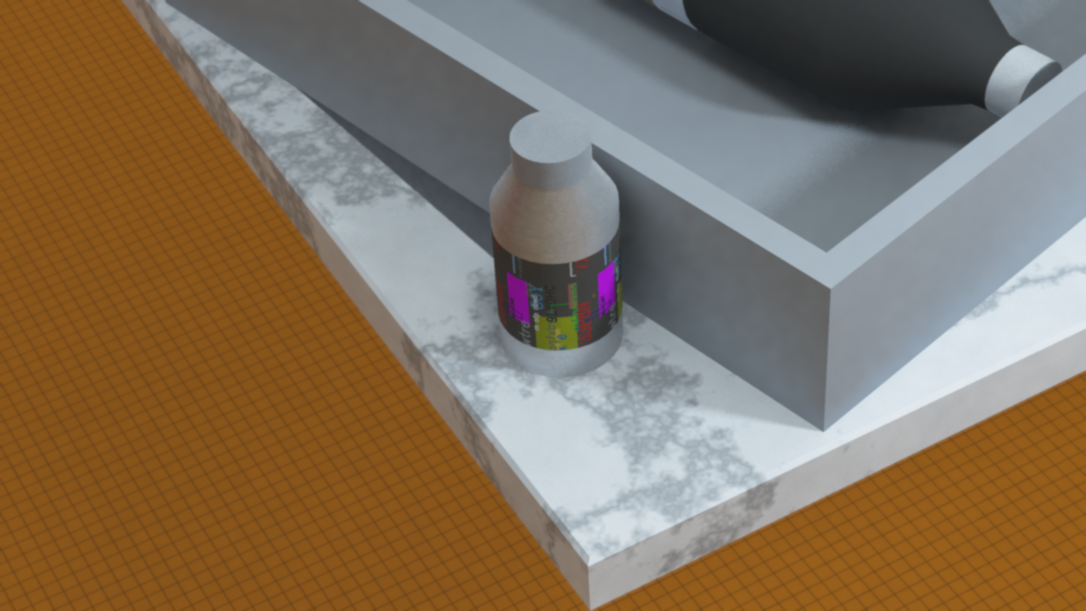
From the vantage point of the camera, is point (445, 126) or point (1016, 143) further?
point (445, 126)

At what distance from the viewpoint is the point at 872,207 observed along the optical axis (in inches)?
39.78

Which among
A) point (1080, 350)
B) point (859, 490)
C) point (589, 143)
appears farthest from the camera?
point (859, 490)

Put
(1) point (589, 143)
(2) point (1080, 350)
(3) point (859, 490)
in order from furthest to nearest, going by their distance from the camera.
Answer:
1. (3) point (859, 490)
2. (2) point (1080, 350)
3. (1) point (589, 143)

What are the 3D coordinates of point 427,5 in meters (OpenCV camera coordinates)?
(-0.053, -0.137, 1.123)

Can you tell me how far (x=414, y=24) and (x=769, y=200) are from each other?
16.4 cm

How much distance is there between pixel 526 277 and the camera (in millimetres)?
919

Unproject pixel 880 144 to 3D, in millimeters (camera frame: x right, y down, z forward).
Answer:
(143, -68, 1039)

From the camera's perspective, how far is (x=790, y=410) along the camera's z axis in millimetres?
934

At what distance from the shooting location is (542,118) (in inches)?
35.70

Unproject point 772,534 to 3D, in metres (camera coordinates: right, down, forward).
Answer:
(0.185, 0.184, 1.972)

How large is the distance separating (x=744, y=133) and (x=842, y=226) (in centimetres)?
7.1

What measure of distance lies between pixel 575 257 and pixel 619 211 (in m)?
0.046

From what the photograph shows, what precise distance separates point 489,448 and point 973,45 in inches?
10.09

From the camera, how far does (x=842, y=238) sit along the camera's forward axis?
3.274 feet

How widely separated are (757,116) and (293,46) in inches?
8.04

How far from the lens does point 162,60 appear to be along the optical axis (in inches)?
96.55

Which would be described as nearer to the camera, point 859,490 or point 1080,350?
point 1080,350

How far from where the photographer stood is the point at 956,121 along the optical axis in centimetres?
104.7

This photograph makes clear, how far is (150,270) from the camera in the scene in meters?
2.231

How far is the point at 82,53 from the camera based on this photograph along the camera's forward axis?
246.6 centimetres

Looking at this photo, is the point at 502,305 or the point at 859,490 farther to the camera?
the point at 859,490

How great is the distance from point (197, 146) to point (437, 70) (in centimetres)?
139.3
